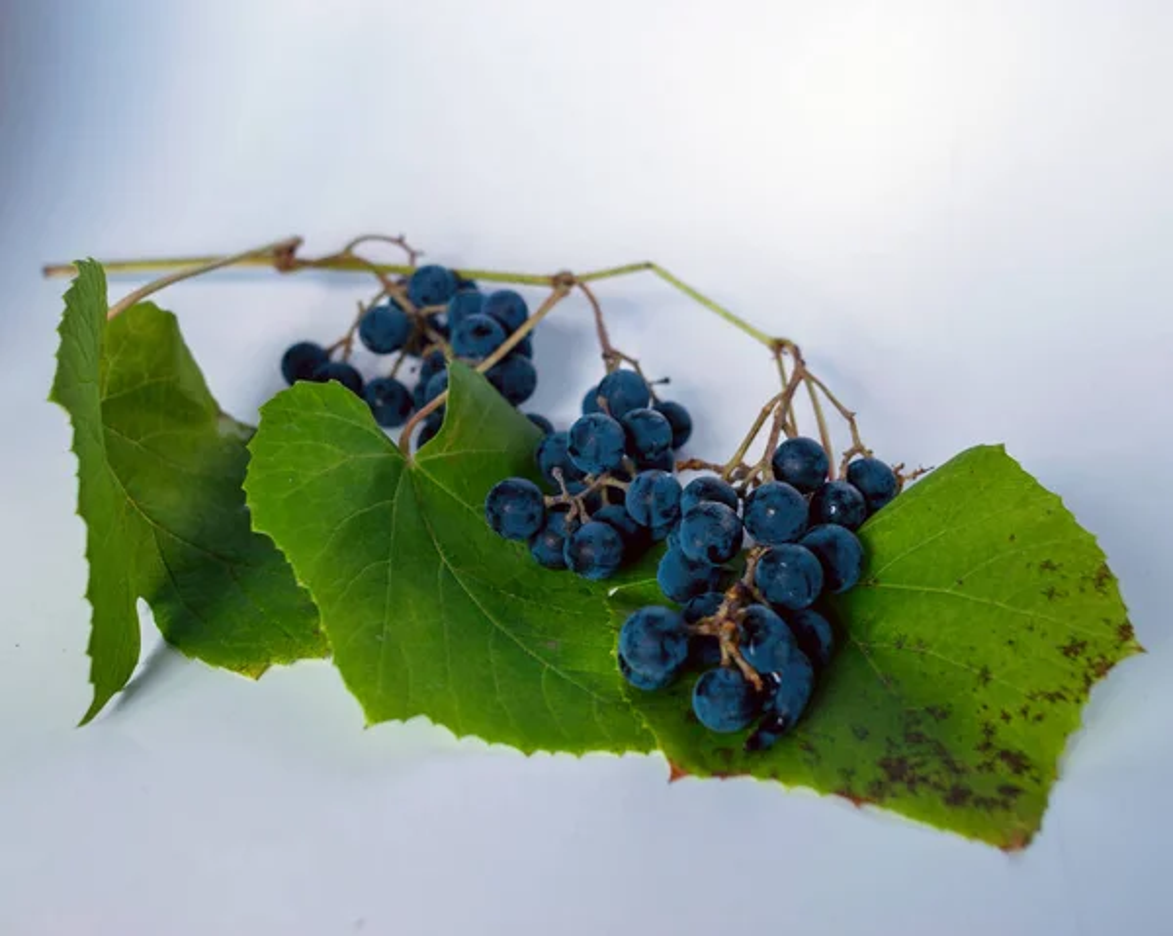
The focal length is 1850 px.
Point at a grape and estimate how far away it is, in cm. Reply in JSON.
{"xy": [653, 645], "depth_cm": 33.6}
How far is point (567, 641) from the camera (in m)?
0.367
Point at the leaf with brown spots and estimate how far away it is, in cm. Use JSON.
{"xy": [943, 661], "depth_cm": 34.0}
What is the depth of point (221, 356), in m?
0.512
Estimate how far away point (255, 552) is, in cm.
40.7
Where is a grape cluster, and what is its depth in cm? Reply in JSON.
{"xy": [427, 340], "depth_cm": 46.9}
